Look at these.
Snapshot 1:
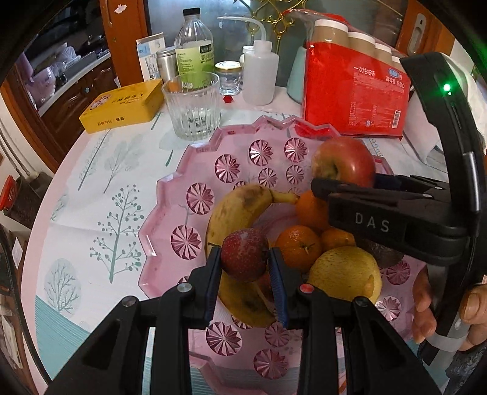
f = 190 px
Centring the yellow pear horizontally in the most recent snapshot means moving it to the left.
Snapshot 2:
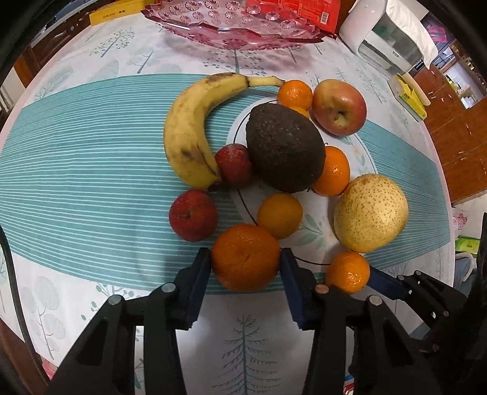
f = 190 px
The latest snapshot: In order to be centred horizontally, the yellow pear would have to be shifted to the left.
